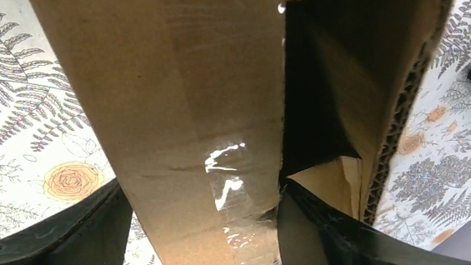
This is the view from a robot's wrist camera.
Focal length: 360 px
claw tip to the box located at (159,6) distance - 93 mm
